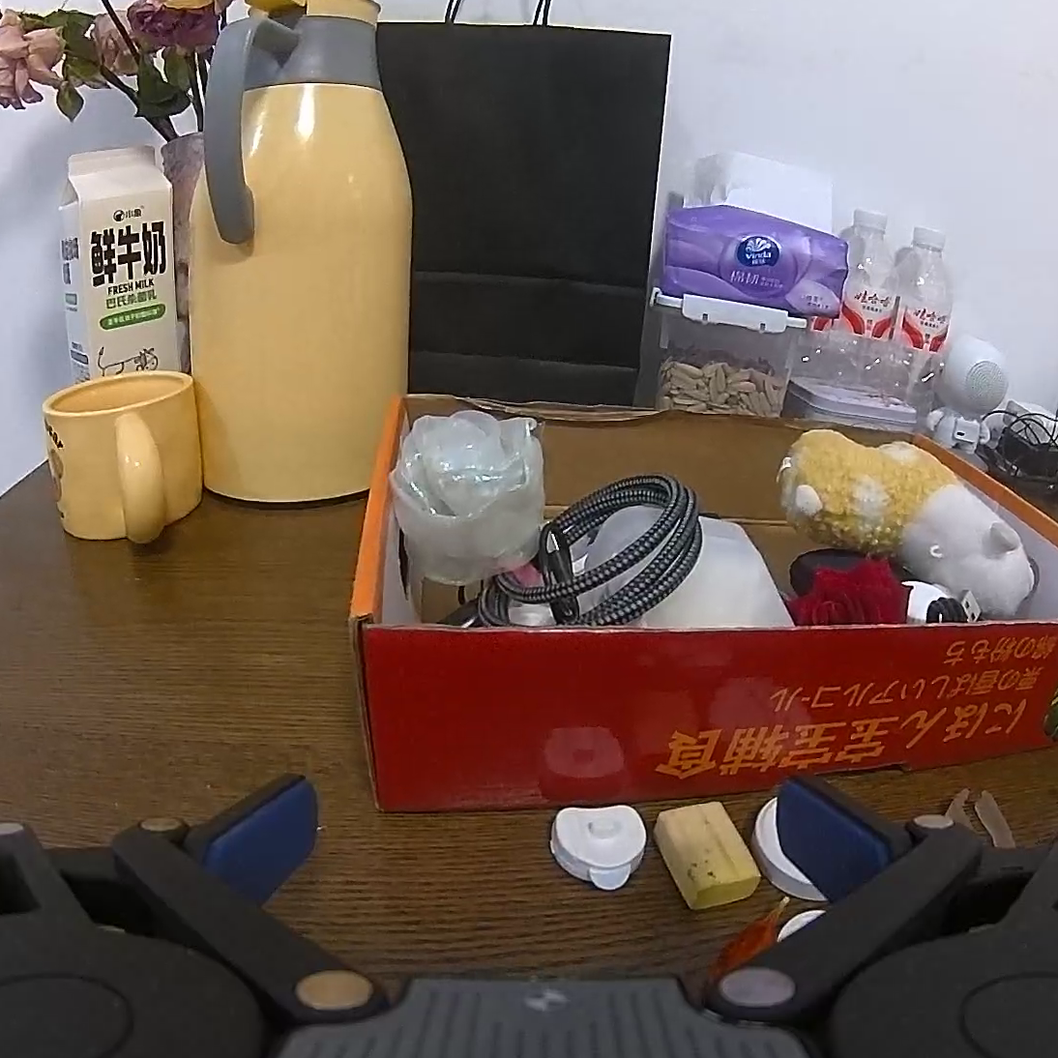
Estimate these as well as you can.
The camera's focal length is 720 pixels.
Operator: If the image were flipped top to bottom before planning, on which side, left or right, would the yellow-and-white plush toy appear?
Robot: Right.
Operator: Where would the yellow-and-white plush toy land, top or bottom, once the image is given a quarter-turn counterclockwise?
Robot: Top.
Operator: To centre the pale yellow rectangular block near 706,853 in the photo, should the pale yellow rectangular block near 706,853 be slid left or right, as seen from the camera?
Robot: Left.
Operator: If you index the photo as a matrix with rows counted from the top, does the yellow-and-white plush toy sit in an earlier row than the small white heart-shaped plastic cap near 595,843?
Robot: Yes.
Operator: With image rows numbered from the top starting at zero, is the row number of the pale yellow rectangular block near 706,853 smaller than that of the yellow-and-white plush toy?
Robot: No.
